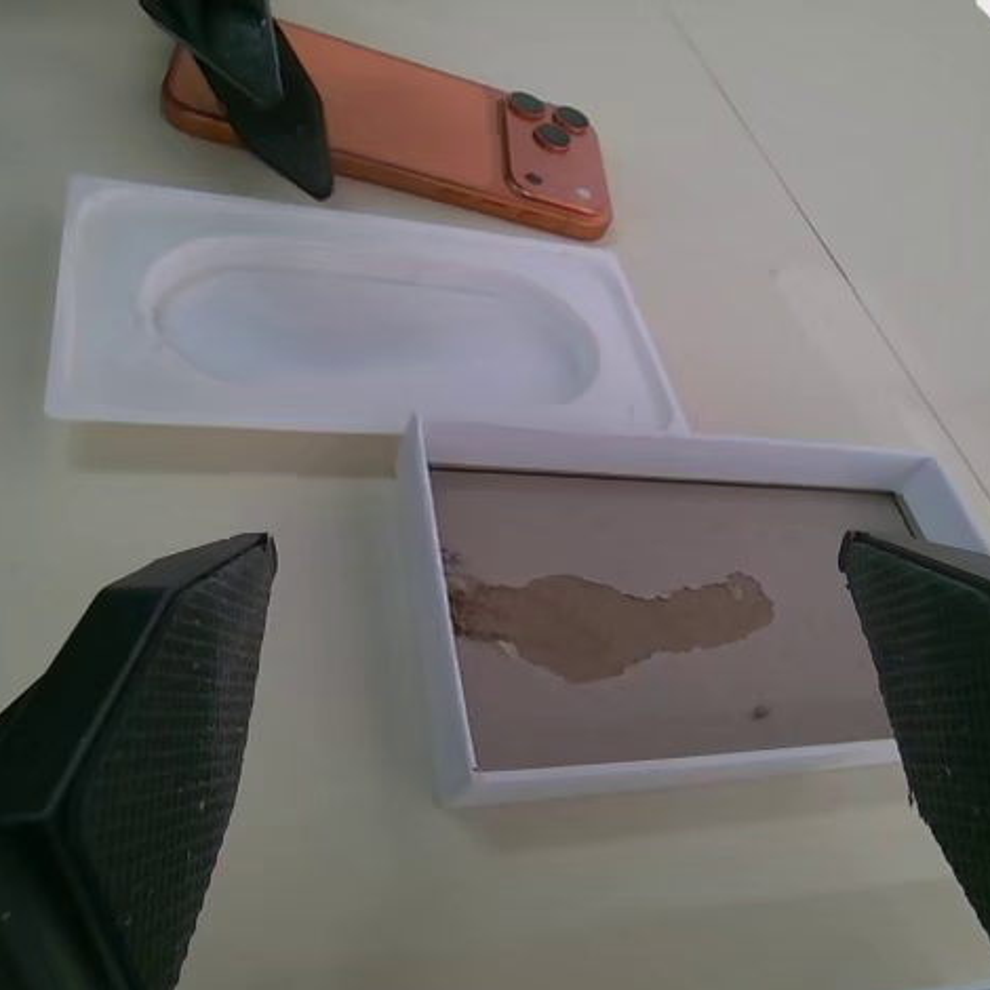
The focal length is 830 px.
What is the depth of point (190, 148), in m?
0.274
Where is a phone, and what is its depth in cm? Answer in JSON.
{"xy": [422, 131], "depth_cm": 30.3}
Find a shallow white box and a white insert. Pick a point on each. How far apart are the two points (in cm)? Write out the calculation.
Shallow white box: at (437, 443), depth ≈ 22.9 cm
White insert: at (207, 310), depth ≈ 24.0 cm
Gap in the image plane ≈ 7.8 cm
Depth gap = 24.0 - 22.9 = 1.1 cm
Distance = √(gap in the image plane² + depth gap²) = √(7.8² + 1.1²) = 7.9 cm
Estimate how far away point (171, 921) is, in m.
0.070
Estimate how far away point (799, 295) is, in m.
0.354
